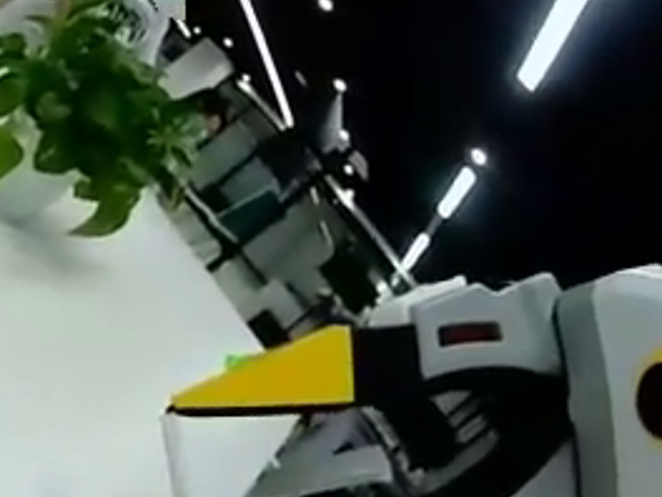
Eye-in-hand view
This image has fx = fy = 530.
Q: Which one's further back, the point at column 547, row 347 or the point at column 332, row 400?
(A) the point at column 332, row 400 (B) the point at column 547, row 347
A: (B) the point at column 547, row 347
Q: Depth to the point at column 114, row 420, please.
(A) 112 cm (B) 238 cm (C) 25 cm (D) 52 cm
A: (D) 52 cm
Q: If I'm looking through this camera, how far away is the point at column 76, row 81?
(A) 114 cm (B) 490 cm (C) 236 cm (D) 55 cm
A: (D) 55 cm
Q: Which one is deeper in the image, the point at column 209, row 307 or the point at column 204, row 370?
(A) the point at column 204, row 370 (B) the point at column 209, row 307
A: (B) the point at column 209, row 307
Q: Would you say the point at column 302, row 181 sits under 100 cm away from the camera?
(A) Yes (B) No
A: (B) No
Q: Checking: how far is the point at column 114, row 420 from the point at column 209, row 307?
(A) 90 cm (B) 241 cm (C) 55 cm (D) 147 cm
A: (A) 90 cm
